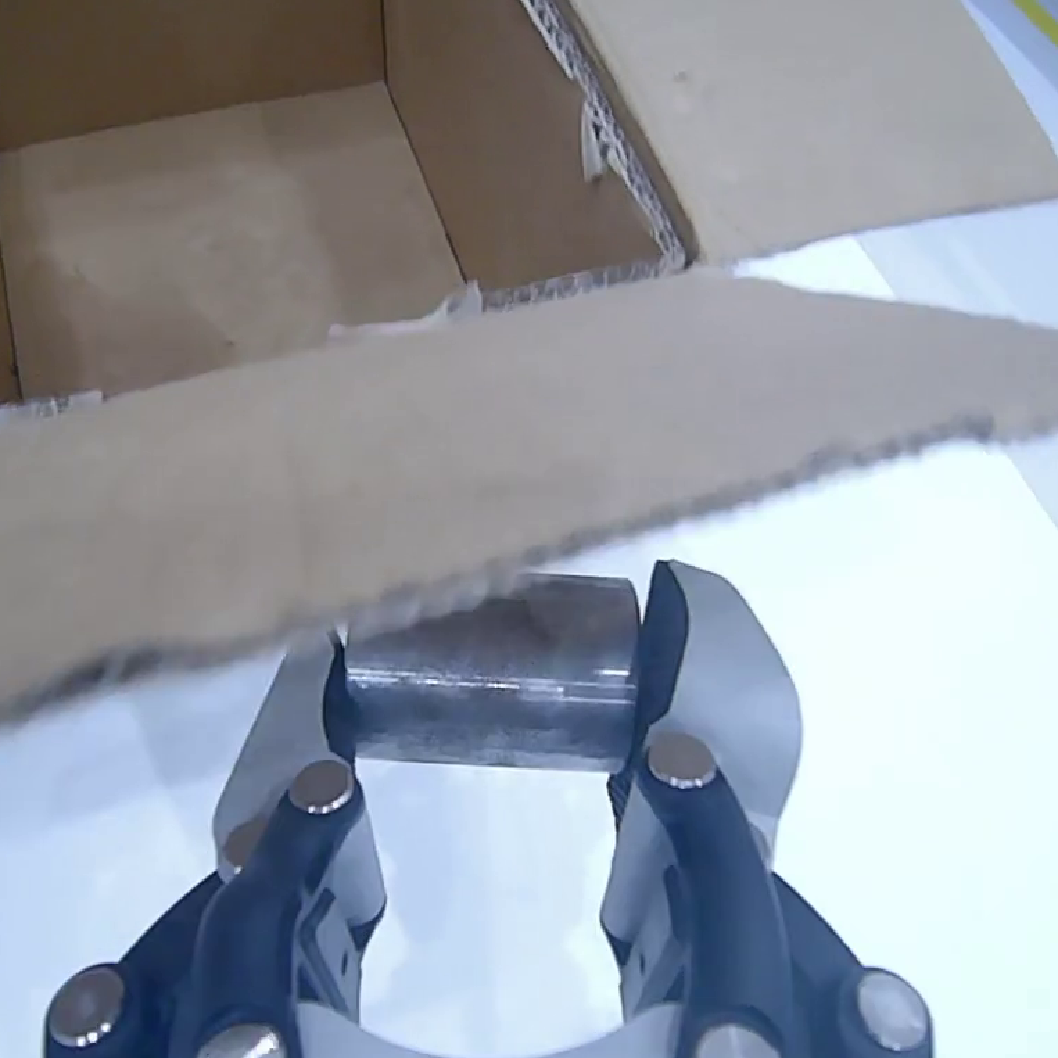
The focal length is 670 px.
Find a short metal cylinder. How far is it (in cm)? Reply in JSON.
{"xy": [523, 677], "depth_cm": 11.0}
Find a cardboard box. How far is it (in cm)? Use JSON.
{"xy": [129, 128], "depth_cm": 35.1}
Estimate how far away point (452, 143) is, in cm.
30.2
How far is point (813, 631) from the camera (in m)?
0.31
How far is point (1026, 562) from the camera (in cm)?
32.8
